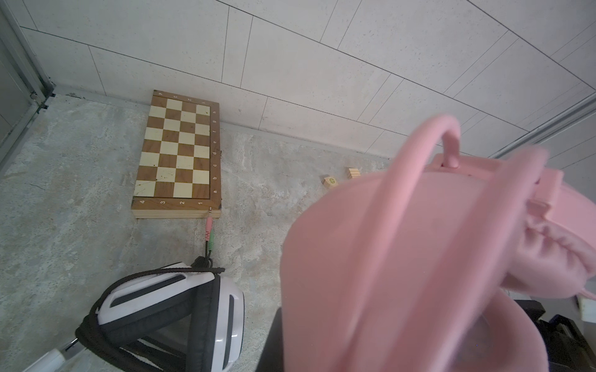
### Guess how far point (239, 175) is from the lens.
roughly 414 mm

### Would point (43, 29) be more than 200 mm from the camera in this shot? (Y/N)
Y

### How far is point (61, 259) from point (42, 191)?
roughly 102 mm

### Need to know if point (82, 132) is further from the camera than point (61, 259). (Y/N)
Y

### please estimate depth for point (108, 215)
roughly 302 mm

